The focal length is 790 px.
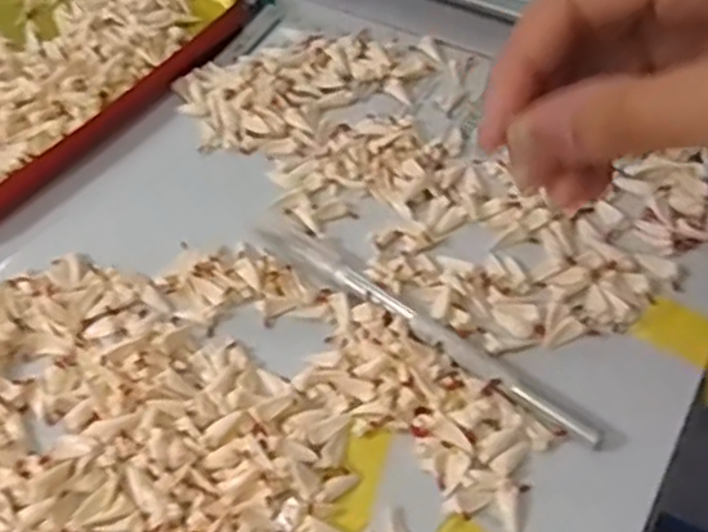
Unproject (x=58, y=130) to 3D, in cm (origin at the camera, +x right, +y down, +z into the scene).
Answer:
(-12.6, -5.7, 32.5)

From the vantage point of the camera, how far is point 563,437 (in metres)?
0.256

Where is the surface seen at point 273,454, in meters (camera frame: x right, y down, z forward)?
(-0.025, 0.059, 0.242)

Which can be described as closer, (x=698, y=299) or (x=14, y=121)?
(x=698, y=299)

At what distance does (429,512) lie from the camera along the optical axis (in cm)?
24.3

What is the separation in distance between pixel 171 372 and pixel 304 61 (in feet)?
0.539

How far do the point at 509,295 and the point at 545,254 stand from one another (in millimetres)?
24

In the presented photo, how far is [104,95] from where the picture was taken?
339 millimetres

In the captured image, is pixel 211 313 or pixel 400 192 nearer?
pixel 211 313

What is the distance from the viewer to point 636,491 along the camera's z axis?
0.829ft

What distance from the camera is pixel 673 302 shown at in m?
0.290

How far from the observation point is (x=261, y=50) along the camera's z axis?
365 millimetres

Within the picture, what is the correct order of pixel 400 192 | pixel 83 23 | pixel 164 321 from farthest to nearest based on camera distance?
pixel 83 23, pixel 400 192, pixel 164 321

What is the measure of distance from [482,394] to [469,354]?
0.58 inches

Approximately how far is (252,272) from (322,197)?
0.159 ft

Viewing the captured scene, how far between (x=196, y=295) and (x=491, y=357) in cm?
10.6

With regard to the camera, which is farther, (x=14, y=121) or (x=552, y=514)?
(x=14, y=121)

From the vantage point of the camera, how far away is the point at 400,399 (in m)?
0.256

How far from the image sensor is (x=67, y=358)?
0.261m

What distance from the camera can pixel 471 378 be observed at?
26.7 centimetres

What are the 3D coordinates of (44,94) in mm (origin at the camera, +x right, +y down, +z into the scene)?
(-135, -74, 332)

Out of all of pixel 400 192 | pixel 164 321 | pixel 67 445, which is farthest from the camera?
pixel 400 192

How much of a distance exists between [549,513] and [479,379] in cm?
4.6
